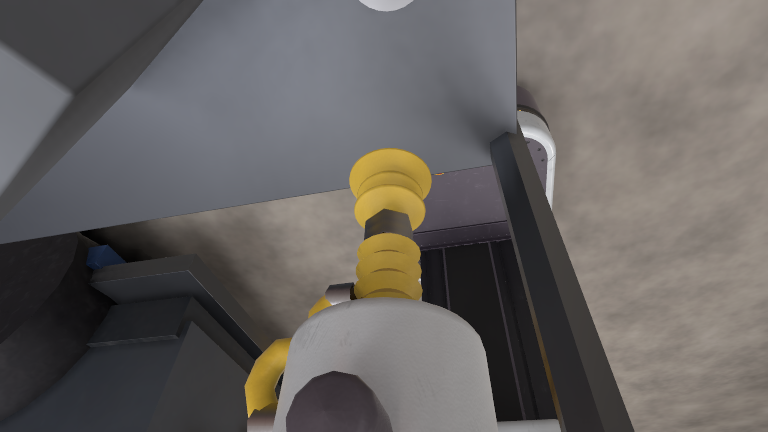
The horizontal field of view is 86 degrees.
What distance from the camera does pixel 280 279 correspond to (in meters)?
1.817

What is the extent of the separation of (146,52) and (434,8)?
197 millimetres

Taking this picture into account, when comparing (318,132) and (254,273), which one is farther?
(254,273)

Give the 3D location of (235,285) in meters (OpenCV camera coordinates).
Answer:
(-0.675, 0.316, 1.859)

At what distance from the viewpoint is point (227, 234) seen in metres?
1.616

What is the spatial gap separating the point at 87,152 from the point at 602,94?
1.208m

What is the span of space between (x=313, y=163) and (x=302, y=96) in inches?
2.89

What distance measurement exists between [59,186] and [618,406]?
0.540 meters

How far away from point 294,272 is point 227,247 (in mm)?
296

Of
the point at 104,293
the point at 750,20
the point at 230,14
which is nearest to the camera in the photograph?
the point at 230,14

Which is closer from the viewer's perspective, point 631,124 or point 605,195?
point 631,124

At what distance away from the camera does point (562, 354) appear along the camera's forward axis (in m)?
0.229

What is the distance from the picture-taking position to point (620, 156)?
4.259ft

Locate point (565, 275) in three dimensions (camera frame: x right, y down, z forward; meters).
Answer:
(0.117, 0.038, 0.264)

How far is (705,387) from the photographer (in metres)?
2.461

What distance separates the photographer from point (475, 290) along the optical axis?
109.6 cm

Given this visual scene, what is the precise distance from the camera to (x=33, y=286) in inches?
49.15

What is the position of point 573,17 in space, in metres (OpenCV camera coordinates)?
(0.468, -0.490, 1.011)

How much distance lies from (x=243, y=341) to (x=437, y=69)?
1.486 meters

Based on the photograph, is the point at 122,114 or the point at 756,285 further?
the point at 756,285

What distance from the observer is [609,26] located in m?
1.023

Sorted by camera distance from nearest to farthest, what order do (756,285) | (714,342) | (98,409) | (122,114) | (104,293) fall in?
(122,114), (98,409), (104,293), (756,285), (714,342)

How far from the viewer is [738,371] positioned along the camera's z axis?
230.4 cm
